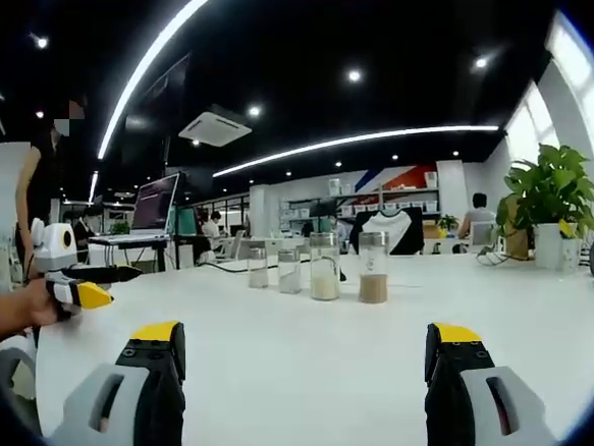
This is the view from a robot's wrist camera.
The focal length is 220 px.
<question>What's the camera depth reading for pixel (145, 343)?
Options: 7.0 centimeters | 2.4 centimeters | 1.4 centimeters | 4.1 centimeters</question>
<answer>7.0 centimeters</answer>
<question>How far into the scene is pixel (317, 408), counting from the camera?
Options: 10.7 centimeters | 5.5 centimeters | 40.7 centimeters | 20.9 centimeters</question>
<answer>10.7 centimeters</answer>
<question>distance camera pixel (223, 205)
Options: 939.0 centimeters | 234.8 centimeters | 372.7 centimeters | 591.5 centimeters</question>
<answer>591.5 centimeters</answer>
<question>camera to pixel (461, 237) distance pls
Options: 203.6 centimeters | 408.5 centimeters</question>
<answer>203.6 centimeters</answer>
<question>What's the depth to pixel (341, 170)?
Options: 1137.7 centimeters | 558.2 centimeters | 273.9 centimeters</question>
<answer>558.2 centimeters</answer>
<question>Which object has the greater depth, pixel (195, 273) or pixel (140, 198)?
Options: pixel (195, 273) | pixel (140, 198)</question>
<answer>pixel (140, 198)</answer>
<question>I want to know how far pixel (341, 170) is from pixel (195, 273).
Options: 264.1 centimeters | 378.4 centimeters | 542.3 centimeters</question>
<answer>542.3 centimeters</answer>
